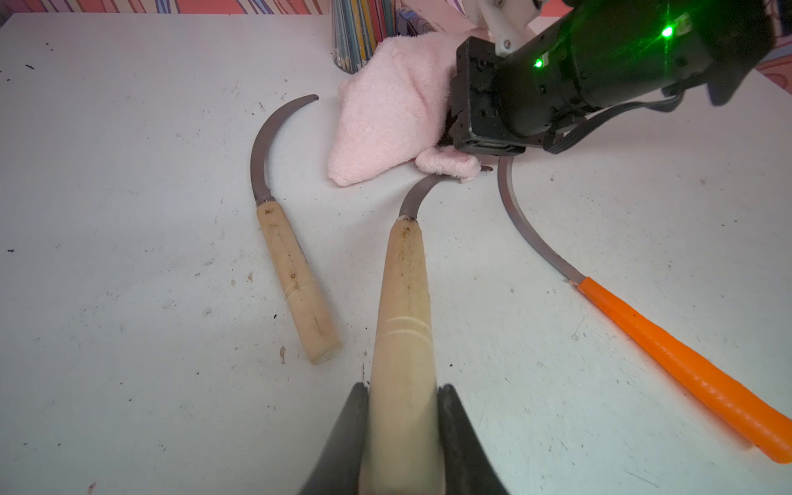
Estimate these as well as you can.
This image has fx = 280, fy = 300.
Query: Tell me how long the pale wooden handle near (306, 301) is, end to end.
(A) 202 mm (B) 128 mm
Result: (B)
Query: is the pale wooden handle near (306, 301) thinner than 50 mm across
(A) No (B) Yes
Result: (B)
Query: How far away from the viewer does the orange-handled sickle near (669, 354) sit?
(A) 200 mm (B) 126 mm
Result: (A)
Query: Estimate the true distance between the pale wooden handle near (306, 301) and the fuzzy pink rag near (394, 97).
(A) 172 mm (B) 318 mm
Result: (A)
